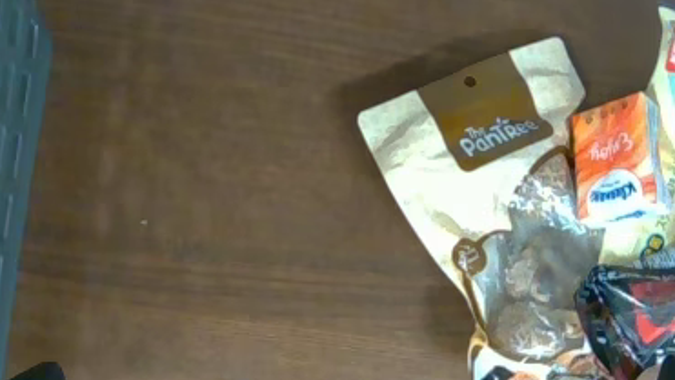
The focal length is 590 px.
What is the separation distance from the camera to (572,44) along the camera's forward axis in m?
0.407

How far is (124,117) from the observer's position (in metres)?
0.406

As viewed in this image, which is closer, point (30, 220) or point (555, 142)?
point (555, 142)

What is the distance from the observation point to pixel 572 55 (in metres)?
0.406

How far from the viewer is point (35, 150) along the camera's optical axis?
401mm

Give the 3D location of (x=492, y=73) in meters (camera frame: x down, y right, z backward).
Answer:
(-0.076, 0.101, -0.380)

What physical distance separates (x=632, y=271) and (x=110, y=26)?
377 mm

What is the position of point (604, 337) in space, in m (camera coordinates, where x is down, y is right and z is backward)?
(0.089, 0.162, -0.348)

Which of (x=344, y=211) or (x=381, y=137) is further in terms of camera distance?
(x=344, y=211)

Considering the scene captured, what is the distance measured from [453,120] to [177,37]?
0.198 metres

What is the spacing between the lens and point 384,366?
0.389 metres

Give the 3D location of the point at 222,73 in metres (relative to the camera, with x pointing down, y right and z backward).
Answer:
(-0.080, -0.078, -0.408)

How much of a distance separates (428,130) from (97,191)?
0.731 feet

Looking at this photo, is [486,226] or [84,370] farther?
[84,370]

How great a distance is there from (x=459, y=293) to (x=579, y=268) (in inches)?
3.09

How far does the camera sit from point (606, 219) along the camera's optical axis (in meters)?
0.355

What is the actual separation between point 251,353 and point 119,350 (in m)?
0.086

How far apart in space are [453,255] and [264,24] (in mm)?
203

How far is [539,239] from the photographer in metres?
0.368

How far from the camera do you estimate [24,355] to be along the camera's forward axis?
393 mm

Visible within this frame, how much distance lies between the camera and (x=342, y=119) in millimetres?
404
